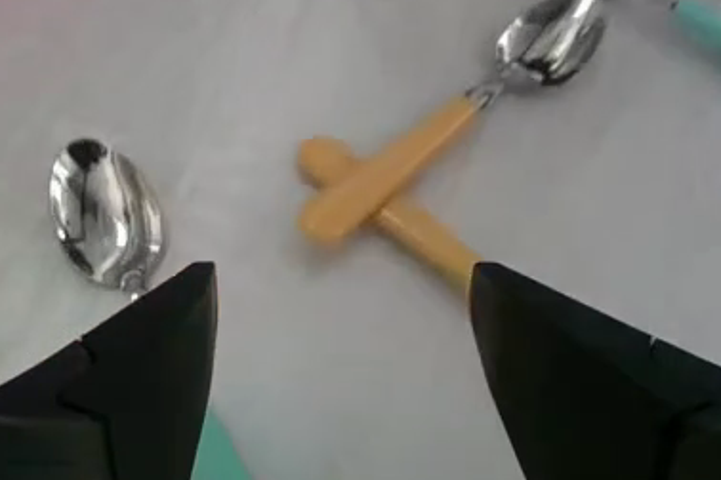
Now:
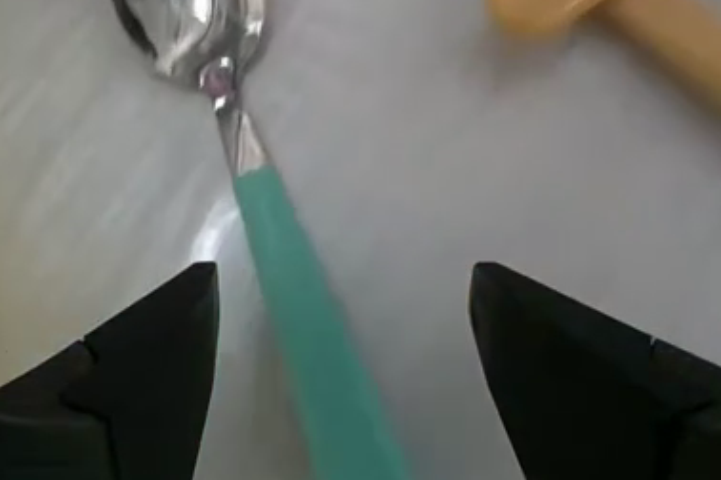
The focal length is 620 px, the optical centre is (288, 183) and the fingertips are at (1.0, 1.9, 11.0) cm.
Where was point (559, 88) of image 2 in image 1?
[348, 274]
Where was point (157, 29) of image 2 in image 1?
[93, 256]
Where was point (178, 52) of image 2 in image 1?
[106, 266]
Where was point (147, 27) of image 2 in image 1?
[87, 256]
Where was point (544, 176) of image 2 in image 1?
[342, 333]
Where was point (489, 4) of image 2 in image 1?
[299, 222]
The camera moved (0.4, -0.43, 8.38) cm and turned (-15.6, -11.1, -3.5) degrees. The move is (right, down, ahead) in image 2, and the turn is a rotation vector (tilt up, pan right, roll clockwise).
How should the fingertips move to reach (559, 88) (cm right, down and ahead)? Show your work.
Match in image 1: (348, 274)
Lens distortion: small
With the camera's turn undone = (348, 274) rotated by (15.6, 11.1, 3.5) degrees = (473, 111)
Shift in x = 473 − 559 = -86 px
Pixels from centre = 473 − 288 = 185 px
Depth = (focal length × move right − pixels from centre × move ahead) ÷ shift = (620 × 0.4 − 185 × 8.38) ÷ (-86) = (248 − 1550.3) ÷ (-86) = -1302.3 ÷ (-86) = 15.1 cm
Right of the camera = (x − centre x) × depth ÷ focal length = (559 − 288) × 15.1 ÷ 620 = 6.6 cm
Down from the camera = (y − centre y) × depth ÷ focal length = (88 − 183) × 15.1 ÷ 620 = -2.3 cm
Offset = (right, down, depth) − fingertips = (6.6, -2.3, 15.1) − (1.0, 1.9, 11.0) = (5.6, -4.2, 4.1) cm
Would the fingertips close on that exact spot? no
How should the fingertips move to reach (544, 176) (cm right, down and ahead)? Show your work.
Match in image 1: (342, 333)
Lens distortion: small
With the camera's turn undone = (342, 333) rotated by (15.6, 11.1, 3.5) degrees = (460, 170)
Shift in x = 460 − 544 = -84 px
Pixels from centre = 460 − 288 = 172 px
Depth = (focal length × move right − pixels from centre × move ahead) ÷ shift = (620 × 0.4 − 172 × 8.38) ÷ (-84) = (248 − 1441.36) ÷ (-84) = -1193.36 ÷ (-84) = 14.2 cm
Right of the camera = (x − centre x) × depth ÷ focal length = (544 − 288) × 14.2 ÷ 620 = 5.9 cm
Down from the camera = (y − centre y) × depth ÷ focal length = (176 − 183) × 14.2 ÷ 620 = -0.2 cm
Offset = (right, down, depth) − fingertips = (5.9, -0.2, 14.2) − (1.0, 1.9, 11.0) = (4.9, -2.1, 3.2) cm
Would the fingertips close on that exact spot? no
